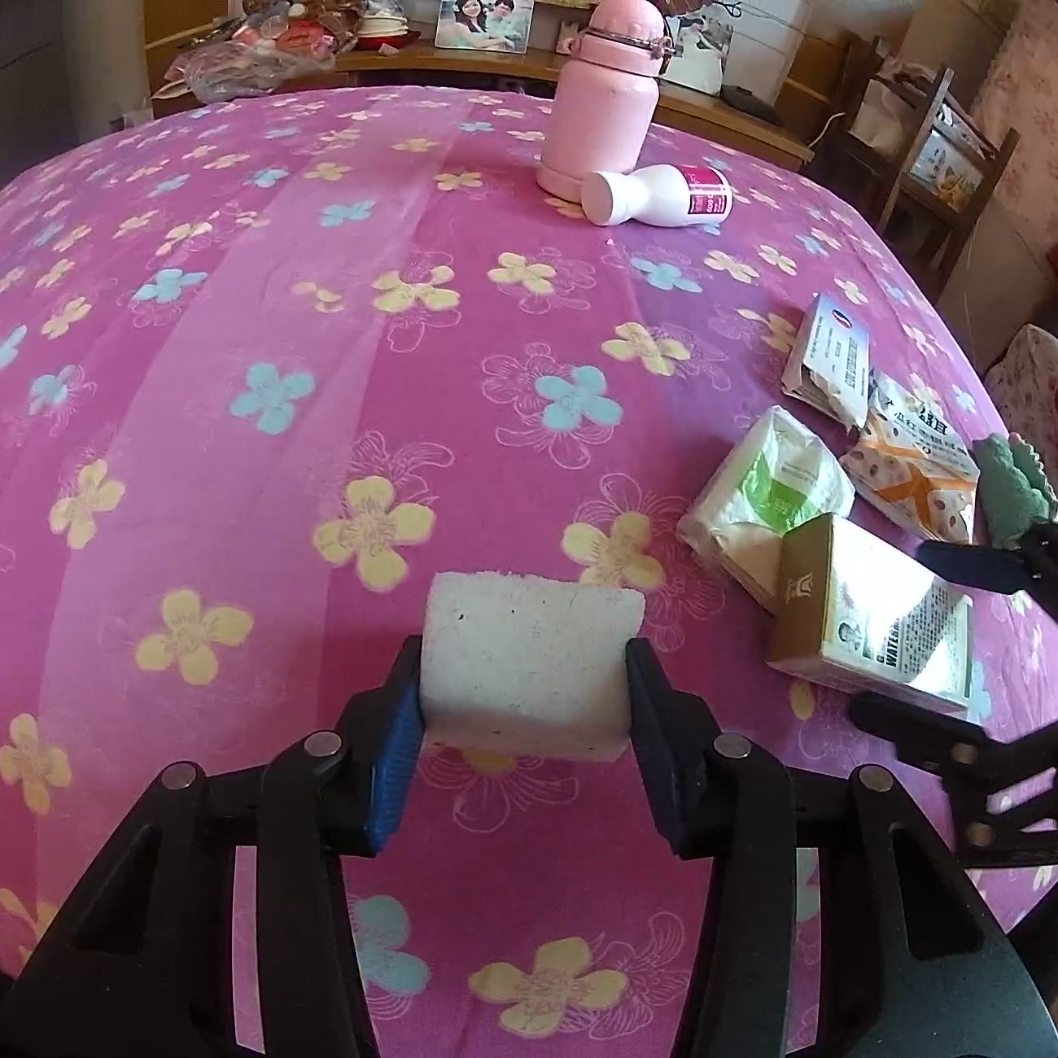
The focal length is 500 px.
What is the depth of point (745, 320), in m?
0.27
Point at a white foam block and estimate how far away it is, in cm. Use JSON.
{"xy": [522, 659], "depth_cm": 10.5}
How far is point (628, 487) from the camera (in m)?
0.19
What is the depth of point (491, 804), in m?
0.13
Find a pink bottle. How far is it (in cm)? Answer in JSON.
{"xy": [594, 111], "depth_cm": 23.8}
